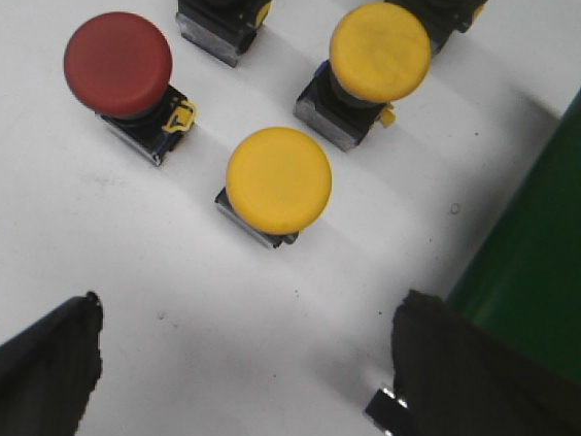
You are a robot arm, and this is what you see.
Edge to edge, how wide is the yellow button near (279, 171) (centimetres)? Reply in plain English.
The width of the yellow button near (279, 171) is 3.7 cm.
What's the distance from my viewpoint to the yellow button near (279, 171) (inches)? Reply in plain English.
The z-distance from the camera to the yellow button near (279, 171) is 7.0 in.
